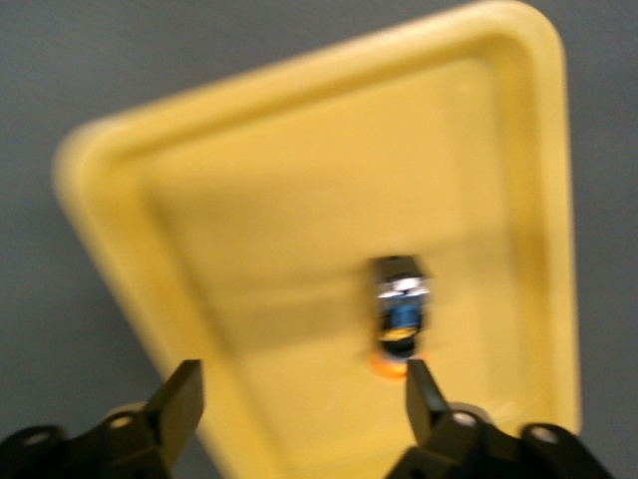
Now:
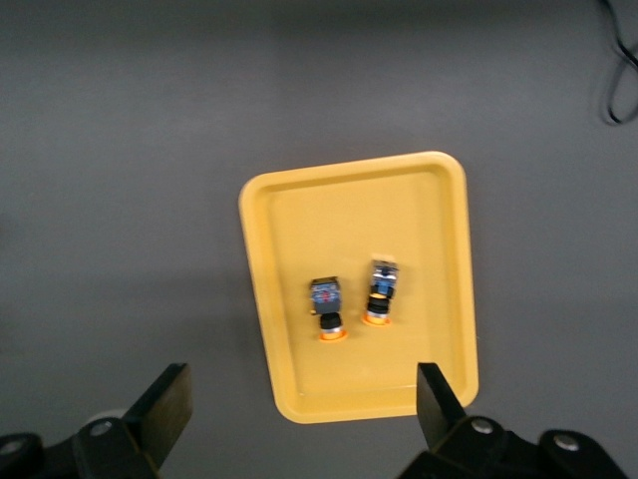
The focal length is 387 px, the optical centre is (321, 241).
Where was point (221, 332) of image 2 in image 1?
hidden
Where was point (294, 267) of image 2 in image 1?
[224, 295]
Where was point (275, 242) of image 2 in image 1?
[175, 256]
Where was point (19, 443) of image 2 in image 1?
on the gripper
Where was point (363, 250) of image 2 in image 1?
[351, 244]
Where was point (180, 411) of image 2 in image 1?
on the gripper
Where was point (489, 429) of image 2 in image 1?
on the gripper
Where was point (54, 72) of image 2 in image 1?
out of view
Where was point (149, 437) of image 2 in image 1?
on the gripper
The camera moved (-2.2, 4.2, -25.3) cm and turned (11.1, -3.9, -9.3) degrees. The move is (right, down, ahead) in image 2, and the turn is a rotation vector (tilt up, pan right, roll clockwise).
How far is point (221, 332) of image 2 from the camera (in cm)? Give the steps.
Same point in image 1: hidden, so can't triangulate
Depth ≈ 53.1 cm
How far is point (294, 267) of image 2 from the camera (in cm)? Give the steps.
Same point in image 1: (224, 295)
Lens distortion: small
Corrected for the turn = (224, 295) rotated by (-11.1, 3.9, 9.3) degrees = (234, 358)
Disparity in y = 358 − 267 = 91 px
Pixels from centre = 358 − 241 = 117 px
Depth = (focal length × move down − pixels from centre × move ahead) / disparity = (387 × 4.2 − 117 × (-25.3)) / 91 = (1625.4 − (-2960.1)) / 91 = 4585.5 / 91 = 50.4 cm
